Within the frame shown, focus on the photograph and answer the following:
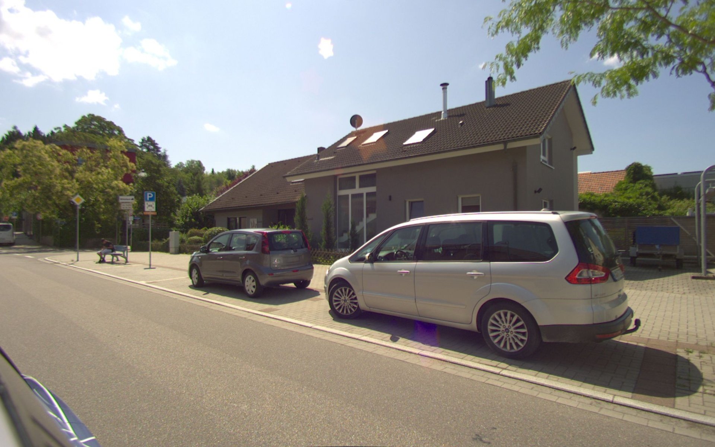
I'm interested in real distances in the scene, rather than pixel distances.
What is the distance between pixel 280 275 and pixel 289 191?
16542 millimetres

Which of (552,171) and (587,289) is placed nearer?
(587,289)

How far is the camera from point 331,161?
21.1 meters

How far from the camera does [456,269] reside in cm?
478

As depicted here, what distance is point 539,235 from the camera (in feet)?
14.2

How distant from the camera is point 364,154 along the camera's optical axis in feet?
63.5

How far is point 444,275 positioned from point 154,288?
29.6ft

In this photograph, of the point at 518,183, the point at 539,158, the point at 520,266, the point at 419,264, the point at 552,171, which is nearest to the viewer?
the point at 520,266

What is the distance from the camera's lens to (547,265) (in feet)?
13.3

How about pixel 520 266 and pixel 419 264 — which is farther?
pixel 419 264

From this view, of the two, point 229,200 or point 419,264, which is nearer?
point 419,264

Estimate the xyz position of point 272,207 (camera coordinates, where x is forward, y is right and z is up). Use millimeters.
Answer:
(22955, -4909, 905)

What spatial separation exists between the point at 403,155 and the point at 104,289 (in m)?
12.1

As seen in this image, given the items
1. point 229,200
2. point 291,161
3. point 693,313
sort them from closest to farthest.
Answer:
point 693,313 → point 229,200 → point 291,161

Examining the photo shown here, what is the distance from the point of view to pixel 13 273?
1427 cm

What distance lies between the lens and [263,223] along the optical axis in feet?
83.7

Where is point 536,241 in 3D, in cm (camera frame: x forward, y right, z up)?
(424, 211, -22)

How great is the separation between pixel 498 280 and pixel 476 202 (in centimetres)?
1148

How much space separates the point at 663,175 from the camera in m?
37.8

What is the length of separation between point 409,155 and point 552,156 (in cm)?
660

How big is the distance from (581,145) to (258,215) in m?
20.4

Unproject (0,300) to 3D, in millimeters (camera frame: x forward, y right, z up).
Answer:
(8305, -7868, -1698)

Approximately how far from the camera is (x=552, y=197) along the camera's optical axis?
16490 mm
